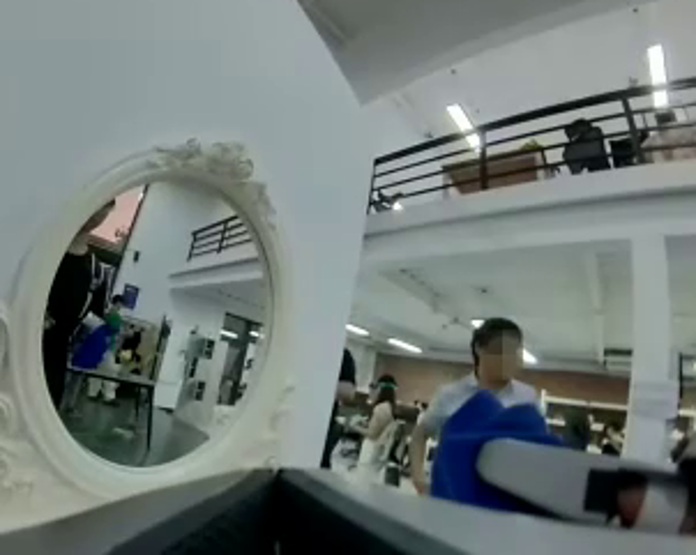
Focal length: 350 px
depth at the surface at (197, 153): 0.595 metres.
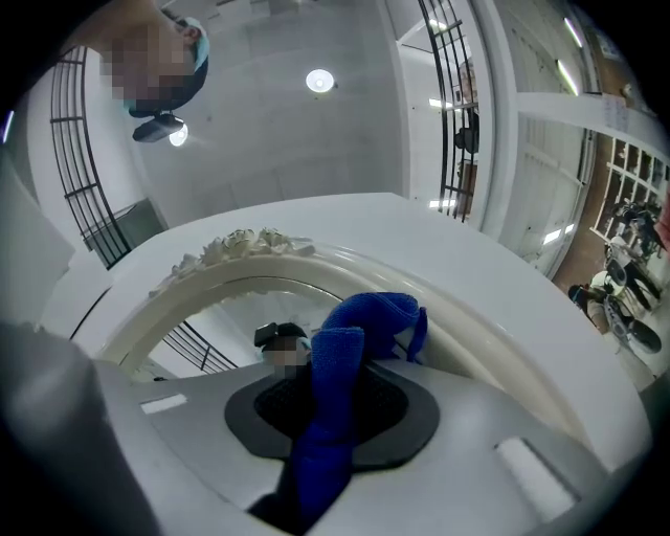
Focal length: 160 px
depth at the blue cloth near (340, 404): 0.077 metres.
